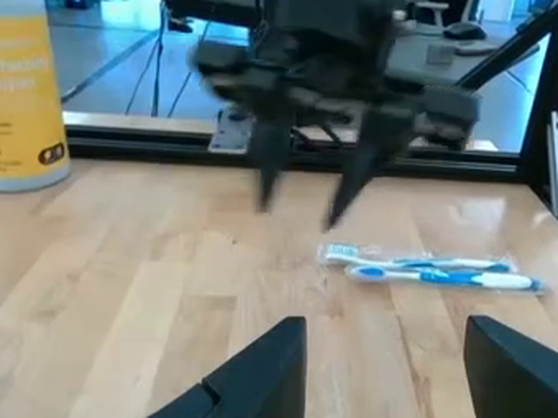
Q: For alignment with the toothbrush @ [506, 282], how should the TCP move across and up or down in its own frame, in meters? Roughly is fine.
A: Right by 0.15 m / down by 0.16 m.
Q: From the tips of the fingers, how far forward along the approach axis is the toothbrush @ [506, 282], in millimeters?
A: About 369 mm.
